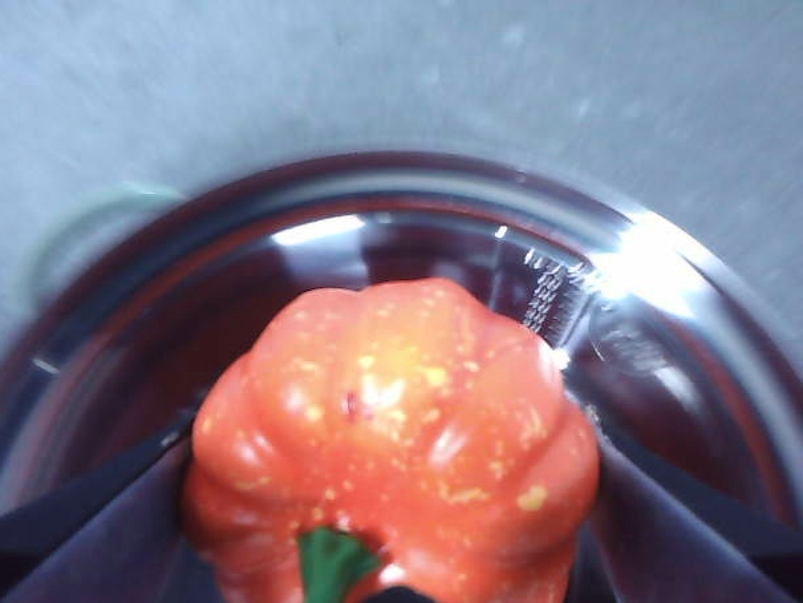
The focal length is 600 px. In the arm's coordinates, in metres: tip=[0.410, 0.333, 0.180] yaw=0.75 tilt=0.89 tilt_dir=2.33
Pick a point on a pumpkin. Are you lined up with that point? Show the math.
Pumpkin: at (398, 450)
Where the gripper would land, going straight down: (388, 432)
Offset right in the picture ≈ 0.001 m
Offset up in the picture ≈ -0.016 m
Picture right, in the arm's axes = (cos(yaw), sin(yaw)) = (cos(0.75), sin(0.75)) = (0.732, 0.682)
Picture up, in the arm's axes = (-sin(yaw), cos(yaw)) = (-0.682, 0.732)
Move = offset right × picture right + offset up × picture up = 0.001 × (0.732, 0.682) + (-0.016) × (-0.682, 0.732) = (0.012, -0.011) m
Goal = tip + move = (0.410, 0.333) + (0.012, -0.011) = (0.422, 0.322) m
Distance to move = √(0.012² + (-0.011)²) = 0.016 m
Lined up (within 0.02 m)? 0.016 < 0.02, so yes
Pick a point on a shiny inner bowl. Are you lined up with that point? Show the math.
Shiny inner bowl: at (670, 359)
Where the gripper would land, going straight down: (388, 432)
Offset right in the picture ≈ 0.087 m
Offset up in the picture ≈ 0.039 m
Picture right, in the arm's axes = (cos(yaw), sin(yaw)) = (cos(0.75), sin(0.75)) = (0.732, 0.682)
Picture up, in the arm's axes = (-sin(yaw), cos(yaw)) = (-0.682, 0.732)
Move = offset right × picture right + offset up × picture up = 0.087 × (0.732, 0.682) + 0.039 × (-0.682, 0.732) = (0.037, 0.088) m
Goal = tip + move = (0.410, 0.333) + (0.037, 0.088) = (0.447, 0.421) m
Distance to move = √(0.037² + 0.088²) = 0.095 m
Lined up (within 0.02 m)? 0.095 ≥ 0.02, so no
